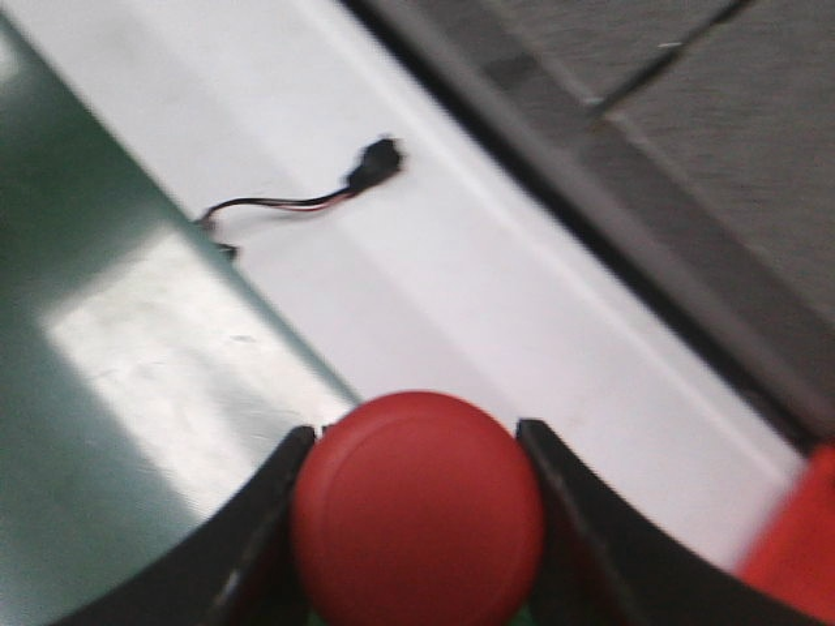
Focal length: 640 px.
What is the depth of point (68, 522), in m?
0.23
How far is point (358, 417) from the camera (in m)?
0.09
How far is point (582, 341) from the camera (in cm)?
36.1
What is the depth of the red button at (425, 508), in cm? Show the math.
Real size ≈ 3.5 cm
Opposite edges: (292, 508), (542, 508)
Apparent size = 542 - 292 = 250 px
Distance from the camera = focal length * real size / apparent size = 640 * 3.5 / 250 = 9.0 cm
